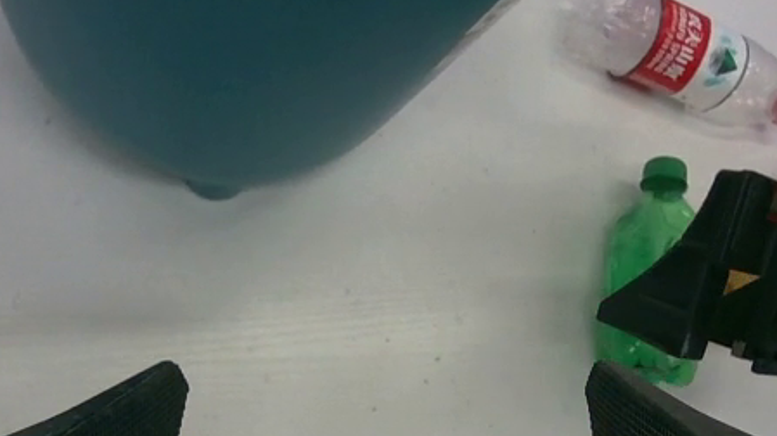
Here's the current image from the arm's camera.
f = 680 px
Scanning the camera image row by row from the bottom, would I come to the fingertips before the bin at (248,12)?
Yes.
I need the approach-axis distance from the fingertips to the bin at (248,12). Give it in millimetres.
~107 mm.
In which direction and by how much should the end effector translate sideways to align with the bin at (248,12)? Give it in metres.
Left by 0.039 m.
